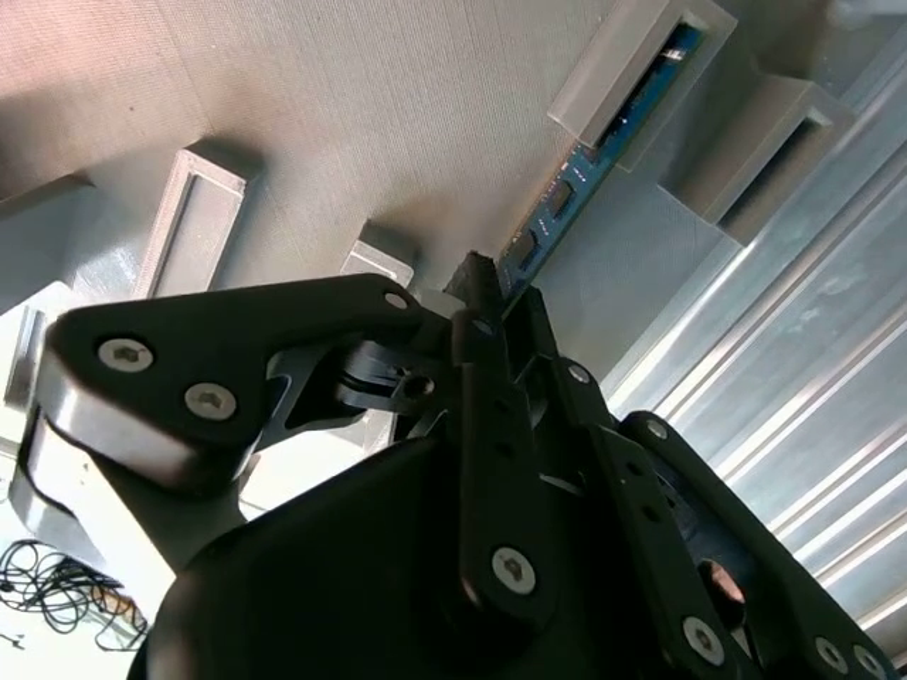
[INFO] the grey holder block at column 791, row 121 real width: 2.2 cm
